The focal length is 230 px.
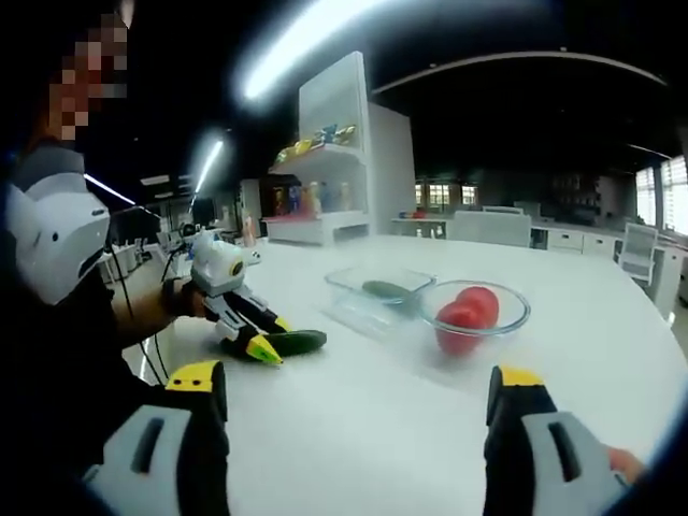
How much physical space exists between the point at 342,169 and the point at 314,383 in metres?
1.35

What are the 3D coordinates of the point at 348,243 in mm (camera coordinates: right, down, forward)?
(-36, -84, 1236)

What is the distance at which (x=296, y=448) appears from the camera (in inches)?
5.70

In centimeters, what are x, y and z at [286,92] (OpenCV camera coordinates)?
(-108.0, -259.9, 271.7)

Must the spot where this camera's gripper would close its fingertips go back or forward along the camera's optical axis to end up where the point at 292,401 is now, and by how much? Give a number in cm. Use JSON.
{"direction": "forward", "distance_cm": 8.0}

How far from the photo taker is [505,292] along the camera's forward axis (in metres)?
0.30

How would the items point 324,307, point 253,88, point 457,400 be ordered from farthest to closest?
point 253,88
point 324,307
point 457,400

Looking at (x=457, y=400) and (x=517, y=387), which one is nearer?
(x=517, y=387)

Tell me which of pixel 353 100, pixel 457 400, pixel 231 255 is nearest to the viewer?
pixel 457 400

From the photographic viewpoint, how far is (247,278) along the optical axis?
27.08 inches

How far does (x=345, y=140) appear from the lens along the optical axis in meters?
1.26

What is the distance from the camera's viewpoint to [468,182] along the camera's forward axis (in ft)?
11.33

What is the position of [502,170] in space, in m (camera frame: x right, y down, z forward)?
(2.470, -1.488, 3.003)

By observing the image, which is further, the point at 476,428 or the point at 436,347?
the point at 436,347

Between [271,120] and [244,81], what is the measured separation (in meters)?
1.36

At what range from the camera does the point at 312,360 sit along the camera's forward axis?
28.4cm

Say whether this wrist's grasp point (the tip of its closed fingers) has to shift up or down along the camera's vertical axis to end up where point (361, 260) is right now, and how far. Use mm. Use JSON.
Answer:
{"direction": "up", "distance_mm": 49}

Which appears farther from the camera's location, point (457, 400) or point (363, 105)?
point (363, 105)

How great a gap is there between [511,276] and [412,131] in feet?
13.29

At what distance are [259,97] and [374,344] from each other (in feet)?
12.85

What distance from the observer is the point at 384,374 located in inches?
9.77

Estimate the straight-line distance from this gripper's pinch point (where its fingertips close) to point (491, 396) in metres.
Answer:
0.07

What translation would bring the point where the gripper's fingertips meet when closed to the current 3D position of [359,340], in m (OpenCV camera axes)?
(-0.005, 0.069, 0.202)

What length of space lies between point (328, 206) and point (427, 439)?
1.46 meters

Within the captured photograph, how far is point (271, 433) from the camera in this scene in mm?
160

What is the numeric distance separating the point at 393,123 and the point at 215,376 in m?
4.02

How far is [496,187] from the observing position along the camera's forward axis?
315.6 cm
